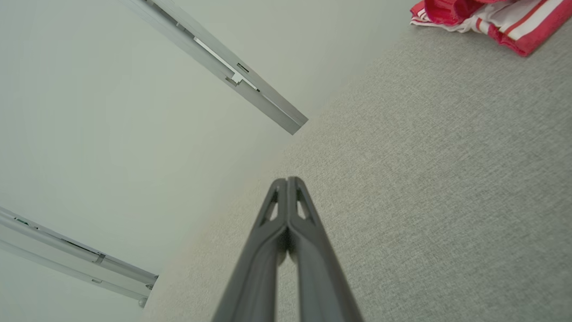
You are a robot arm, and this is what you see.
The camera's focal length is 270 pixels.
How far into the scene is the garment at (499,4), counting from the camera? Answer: About 0.220m from the camera.
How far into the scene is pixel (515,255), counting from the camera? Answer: About 0.147m from the camera.
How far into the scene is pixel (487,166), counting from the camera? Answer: About 0.183m from the camera.
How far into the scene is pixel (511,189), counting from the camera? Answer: About 0.164m from the camera.
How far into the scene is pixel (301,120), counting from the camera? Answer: About 0.805m from the camera.
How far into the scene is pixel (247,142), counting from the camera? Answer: About 0.859m from the camera.
